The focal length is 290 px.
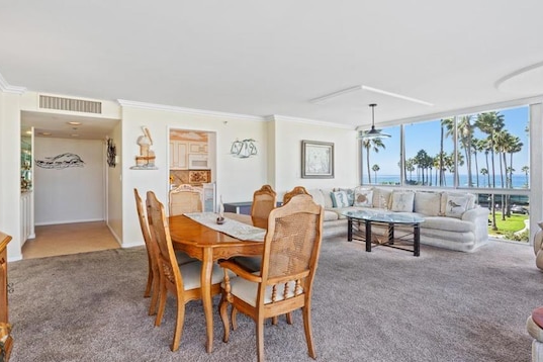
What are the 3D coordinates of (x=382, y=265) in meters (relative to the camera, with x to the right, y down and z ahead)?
(1.47, 1.12, 4.00)

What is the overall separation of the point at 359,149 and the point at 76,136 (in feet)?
23.3

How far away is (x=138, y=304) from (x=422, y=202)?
522 centimetres

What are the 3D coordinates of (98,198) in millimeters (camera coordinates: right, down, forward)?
(-4689, 473, 7619)

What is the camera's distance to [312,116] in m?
6.41

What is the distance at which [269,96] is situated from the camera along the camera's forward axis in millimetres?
4661

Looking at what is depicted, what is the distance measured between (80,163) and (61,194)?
0.91 metres

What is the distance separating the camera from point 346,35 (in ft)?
8.68

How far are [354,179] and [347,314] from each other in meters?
5.57

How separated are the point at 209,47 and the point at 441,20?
2009 mm

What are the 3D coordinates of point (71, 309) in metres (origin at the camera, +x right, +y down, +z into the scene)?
(-1.80, 1.15, 2.53)

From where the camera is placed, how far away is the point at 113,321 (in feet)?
7.77

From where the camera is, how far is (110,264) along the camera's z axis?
379cm

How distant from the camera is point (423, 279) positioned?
11.5 feet

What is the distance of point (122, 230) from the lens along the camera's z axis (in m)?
4.67

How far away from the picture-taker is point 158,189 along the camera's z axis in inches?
197

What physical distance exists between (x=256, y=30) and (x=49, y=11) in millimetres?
1604

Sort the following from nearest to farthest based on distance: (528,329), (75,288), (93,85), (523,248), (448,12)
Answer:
(528,329), (448,12), (75,288), (93,85), (523,248)

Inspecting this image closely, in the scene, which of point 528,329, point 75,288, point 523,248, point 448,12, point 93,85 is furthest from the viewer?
point 523,248

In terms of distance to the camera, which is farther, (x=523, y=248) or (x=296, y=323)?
(x=523, y=248)

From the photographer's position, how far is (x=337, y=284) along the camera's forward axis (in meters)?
3.28

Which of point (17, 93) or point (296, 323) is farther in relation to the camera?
point (17, 93)

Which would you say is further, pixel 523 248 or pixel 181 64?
pixel 523 248
